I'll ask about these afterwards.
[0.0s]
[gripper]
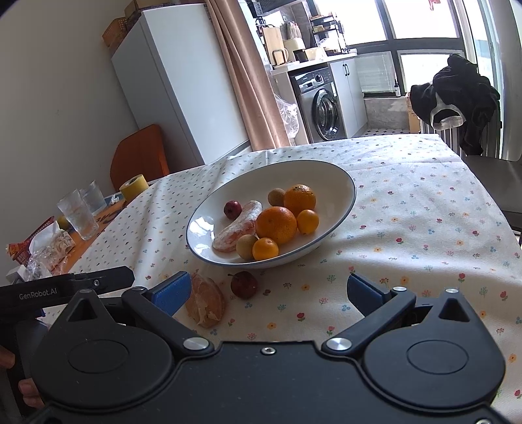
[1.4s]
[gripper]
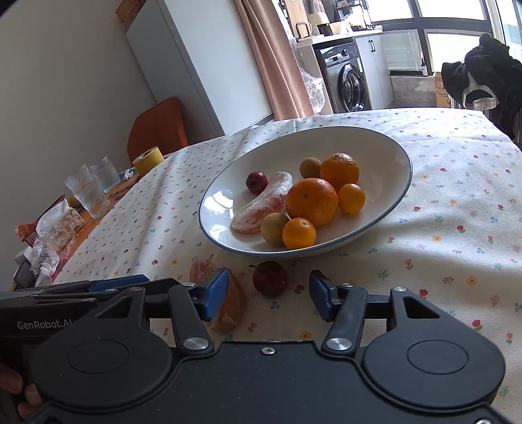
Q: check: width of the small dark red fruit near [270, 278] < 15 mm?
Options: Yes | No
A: No
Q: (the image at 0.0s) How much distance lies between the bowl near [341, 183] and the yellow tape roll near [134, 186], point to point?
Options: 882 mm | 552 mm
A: 552 mm
